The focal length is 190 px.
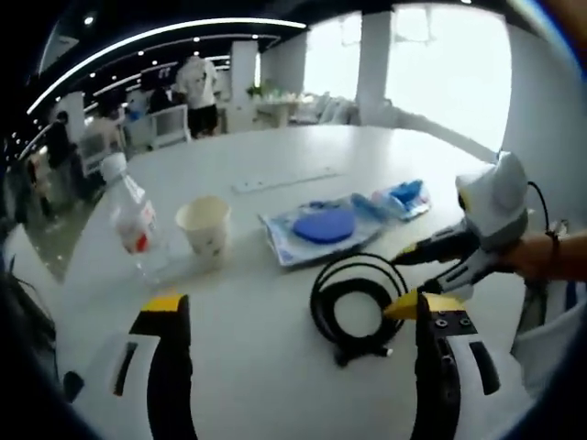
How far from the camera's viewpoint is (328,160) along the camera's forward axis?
577 mm

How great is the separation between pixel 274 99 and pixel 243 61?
272.4cm

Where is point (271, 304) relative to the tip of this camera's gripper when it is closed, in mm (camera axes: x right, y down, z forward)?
(-31, 52, 81)

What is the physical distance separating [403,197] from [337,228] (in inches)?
7.21

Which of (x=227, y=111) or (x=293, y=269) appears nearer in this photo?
(x=293, y=269)

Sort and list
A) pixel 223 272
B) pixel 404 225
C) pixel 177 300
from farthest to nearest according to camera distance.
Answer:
1. pixel 404 225
2. pixel 223 272
3. pixel 177 300

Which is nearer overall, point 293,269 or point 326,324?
point 326,324

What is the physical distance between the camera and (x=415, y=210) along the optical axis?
1.245 feet

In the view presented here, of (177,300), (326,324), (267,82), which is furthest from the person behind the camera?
(267,82)

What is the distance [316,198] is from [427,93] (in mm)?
2391

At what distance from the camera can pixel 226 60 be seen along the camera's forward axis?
3902 millimetres

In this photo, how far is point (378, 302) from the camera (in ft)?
0.686

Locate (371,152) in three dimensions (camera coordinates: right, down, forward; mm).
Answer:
(274, -244, 693)

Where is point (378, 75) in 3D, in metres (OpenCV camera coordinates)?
(1.121, -2.032, 2.124)

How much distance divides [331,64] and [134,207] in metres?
4.039

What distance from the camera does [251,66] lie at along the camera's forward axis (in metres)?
4.116

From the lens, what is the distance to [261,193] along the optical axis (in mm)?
399

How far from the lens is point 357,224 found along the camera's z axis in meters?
0.320

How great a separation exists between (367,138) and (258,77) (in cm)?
540.0

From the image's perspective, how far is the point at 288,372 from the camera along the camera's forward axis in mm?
142

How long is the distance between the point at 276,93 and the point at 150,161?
3058mm

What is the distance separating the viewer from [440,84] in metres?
1.409

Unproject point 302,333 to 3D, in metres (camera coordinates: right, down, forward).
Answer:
(0.001, 0.125, 0.179)

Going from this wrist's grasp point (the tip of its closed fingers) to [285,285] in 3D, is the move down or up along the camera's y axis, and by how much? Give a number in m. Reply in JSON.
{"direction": "down", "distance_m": 0.036}

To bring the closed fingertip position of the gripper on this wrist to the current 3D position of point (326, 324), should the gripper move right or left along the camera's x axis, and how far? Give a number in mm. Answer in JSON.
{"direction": "right", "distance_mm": 29}

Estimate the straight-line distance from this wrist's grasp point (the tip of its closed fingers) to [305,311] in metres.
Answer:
0.097
